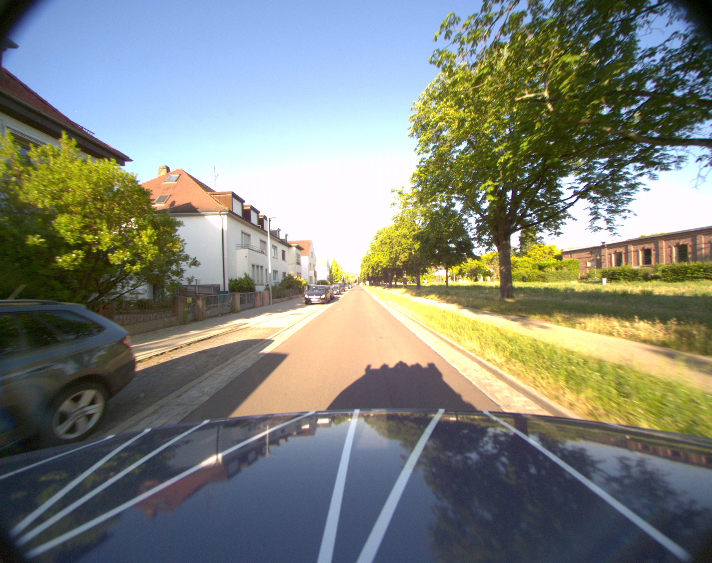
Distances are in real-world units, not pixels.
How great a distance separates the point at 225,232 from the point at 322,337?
1582cm

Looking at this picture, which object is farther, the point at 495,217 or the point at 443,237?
the point at 443,237

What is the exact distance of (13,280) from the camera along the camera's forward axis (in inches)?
216

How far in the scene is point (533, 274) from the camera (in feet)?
146

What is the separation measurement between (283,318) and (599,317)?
40.5ft

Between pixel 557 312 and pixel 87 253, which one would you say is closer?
pixel 87 253

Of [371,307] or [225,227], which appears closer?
[371,307]

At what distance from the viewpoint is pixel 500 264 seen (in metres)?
13.7

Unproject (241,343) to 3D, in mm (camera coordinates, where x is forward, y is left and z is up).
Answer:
(7632, 3548, -1792)

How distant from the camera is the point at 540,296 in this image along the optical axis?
17.0 metres

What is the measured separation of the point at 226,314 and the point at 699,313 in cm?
1925

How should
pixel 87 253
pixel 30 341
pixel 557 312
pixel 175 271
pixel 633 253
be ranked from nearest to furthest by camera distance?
pixel 30 341 < pixel 87 253 < pixel 557 312 < pixel 175 271 < pixel 633 253

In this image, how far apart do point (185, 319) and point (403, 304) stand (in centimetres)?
1203

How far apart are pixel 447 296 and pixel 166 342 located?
720 inches

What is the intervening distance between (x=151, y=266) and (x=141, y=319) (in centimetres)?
191

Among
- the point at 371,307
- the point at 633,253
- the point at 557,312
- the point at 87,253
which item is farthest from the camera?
the point at 633,253

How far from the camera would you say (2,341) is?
223cm

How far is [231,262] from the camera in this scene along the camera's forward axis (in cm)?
2012

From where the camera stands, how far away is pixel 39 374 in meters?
2.32

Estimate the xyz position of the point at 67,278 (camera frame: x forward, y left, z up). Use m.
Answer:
(6.28, 7.28, 0.16)

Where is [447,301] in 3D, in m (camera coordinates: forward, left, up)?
(17.81, -6.43, -1.25)

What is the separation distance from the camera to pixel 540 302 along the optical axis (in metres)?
12.9

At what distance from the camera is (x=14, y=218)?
6192 millimetres
